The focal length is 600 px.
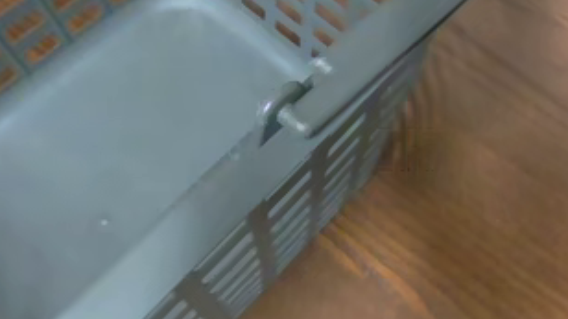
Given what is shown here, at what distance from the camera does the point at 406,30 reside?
0.605 ft

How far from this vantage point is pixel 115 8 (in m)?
0.506

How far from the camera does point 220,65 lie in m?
0.495

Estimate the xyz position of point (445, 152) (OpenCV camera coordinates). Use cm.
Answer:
(12.7, -0.6, 45.8)

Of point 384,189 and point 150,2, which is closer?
point 384,189

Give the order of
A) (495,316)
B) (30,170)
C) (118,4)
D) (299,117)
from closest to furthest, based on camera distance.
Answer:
(299,117), (495,316), (30,170), (118,4)

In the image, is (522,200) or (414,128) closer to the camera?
(522,200)

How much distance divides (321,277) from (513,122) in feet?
0.655

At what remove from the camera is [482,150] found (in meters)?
0.457

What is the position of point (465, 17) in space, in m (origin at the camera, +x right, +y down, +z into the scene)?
(0.159, -0.124, 0.512)

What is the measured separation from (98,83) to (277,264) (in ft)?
0.752

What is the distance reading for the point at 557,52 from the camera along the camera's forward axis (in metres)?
0.492

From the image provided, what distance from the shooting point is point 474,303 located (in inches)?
15.96

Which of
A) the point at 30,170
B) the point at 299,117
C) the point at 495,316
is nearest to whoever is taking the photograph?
the point at 299,117

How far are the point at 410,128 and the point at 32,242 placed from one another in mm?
285

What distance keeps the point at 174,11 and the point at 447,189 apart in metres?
0.265

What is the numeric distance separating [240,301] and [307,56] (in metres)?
0.214

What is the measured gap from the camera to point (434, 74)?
1.603 ft

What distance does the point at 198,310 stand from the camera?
27.2 centimetres

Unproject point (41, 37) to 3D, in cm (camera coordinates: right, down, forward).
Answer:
(-17.2, -8.7, 47.3)

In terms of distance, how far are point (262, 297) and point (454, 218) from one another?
15.2cm

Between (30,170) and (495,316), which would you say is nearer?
(495,316)

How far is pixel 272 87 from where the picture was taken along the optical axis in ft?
1.585
